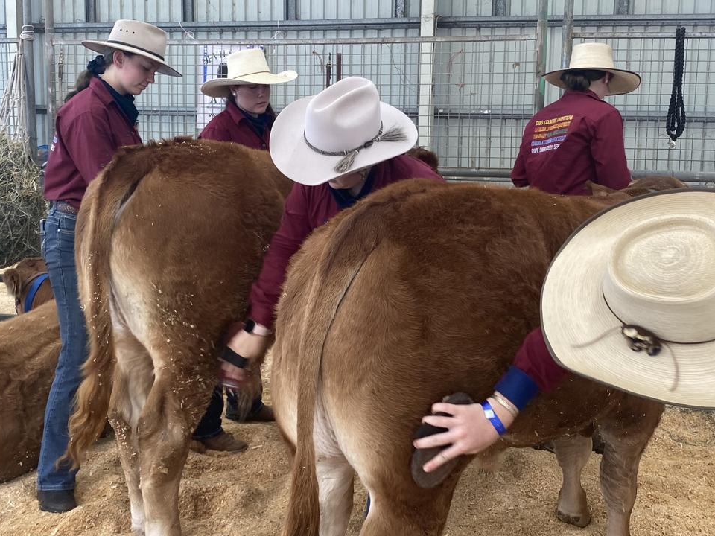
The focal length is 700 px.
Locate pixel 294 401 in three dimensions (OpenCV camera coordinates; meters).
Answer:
(-0.20, 0.42, 2.19)

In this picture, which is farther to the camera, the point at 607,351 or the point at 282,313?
the point at 282,313

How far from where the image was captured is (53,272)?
3501mm

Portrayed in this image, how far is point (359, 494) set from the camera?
4.01m

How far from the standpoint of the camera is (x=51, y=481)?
3.58 m

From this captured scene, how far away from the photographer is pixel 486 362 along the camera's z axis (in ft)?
6.55

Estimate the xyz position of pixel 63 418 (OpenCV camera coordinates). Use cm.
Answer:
(-148, 76, 357)

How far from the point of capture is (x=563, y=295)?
1619 millimetres

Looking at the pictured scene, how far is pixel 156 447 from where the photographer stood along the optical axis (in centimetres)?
312

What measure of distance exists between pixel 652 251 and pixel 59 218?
2919mm

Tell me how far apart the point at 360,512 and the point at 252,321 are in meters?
1.43

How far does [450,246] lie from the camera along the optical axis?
80.4 inches

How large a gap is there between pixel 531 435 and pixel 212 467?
7.58 ft

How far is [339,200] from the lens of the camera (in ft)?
8.82

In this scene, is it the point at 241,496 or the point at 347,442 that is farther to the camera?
the point at 241,496

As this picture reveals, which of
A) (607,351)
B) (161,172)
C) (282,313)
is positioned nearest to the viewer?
(607,351)

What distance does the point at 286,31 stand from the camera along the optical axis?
12.6 meters

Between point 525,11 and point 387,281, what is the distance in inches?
425

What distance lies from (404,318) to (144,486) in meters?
1.82

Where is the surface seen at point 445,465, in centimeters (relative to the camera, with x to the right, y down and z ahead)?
(24, 54, 189)

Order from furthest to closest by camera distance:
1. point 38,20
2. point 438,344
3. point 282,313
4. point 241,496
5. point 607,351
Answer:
point 38,20, point 241,496, point 282,313, point 438,344, point 607,351

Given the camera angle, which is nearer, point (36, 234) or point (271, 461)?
point (271, 461)

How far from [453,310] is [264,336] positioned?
104cm
